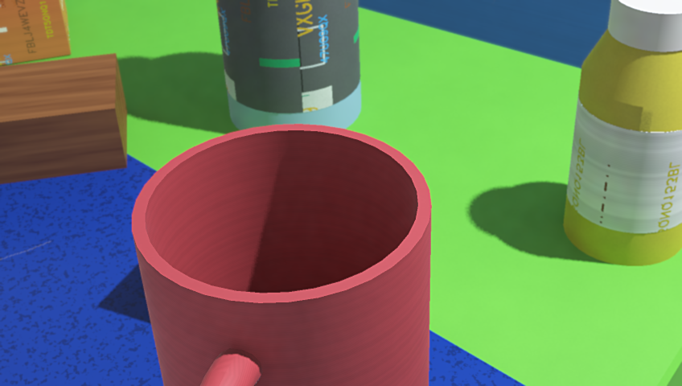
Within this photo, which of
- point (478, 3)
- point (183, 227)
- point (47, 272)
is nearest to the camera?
point (183, 227)

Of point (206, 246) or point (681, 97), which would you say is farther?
point (681, 97)

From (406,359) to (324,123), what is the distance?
0.211 m

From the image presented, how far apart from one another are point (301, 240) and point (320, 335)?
0.069 metres

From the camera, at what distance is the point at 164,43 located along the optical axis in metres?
0.508

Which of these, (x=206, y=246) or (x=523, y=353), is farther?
(x=523, y=353)

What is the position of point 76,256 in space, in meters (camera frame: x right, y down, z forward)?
(-0.098, 0.024, 0.367)

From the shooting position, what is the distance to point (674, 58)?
12.23 inches

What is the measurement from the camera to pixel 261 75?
1.342ft

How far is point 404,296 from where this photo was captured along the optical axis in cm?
21.4

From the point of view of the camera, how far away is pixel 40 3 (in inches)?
18.97

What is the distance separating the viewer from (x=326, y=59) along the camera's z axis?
408 millimetres

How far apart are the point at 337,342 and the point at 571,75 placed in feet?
0.960

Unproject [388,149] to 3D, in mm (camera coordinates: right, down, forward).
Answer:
(12, -10, 241)

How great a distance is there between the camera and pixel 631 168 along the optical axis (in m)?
0.328

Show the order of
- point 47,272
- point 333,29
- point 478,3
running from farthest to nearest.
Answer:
point 478,3 → point 333,29 → point 47,272

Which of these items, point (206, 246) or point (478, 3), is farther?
point (478, 3)

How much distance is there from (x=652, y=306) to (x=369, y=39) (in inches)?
8.80

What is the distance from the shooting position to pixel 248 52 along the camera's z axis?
15.96 inches

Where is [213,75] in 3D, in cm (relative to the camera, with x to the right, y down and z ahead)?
(-6.2, -5.7, 47.8)

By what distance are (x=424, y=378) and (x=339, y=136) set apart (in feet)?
0.208

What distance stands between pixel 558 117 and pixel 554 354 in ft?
0.483

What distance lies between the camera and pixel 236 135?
0.249 metres
